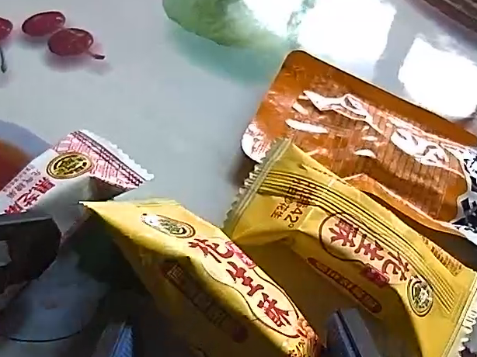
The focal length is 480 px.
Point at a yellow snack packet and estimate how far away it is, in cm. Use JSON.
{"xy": [217, 297], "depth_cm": 10.3}
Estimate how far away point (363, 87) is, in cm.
17.6
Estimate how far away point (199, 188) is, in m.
0.153
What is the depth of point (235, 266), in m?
0.110
